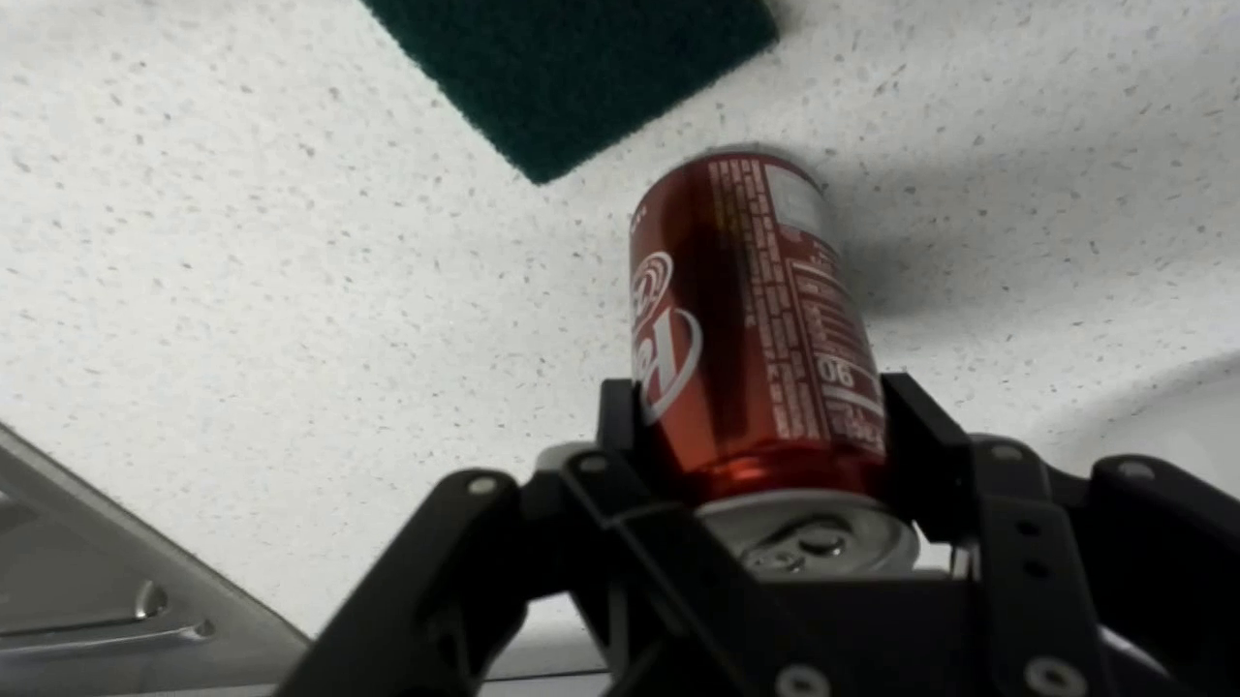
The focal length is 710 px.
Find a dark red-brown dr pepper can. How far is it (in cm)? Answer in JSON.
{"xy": [756, 374], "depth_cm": 14.0}
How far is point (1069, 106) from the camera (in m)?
0.183
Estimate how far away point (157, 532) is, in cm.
35.1
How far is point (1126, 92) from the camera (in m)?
0.180
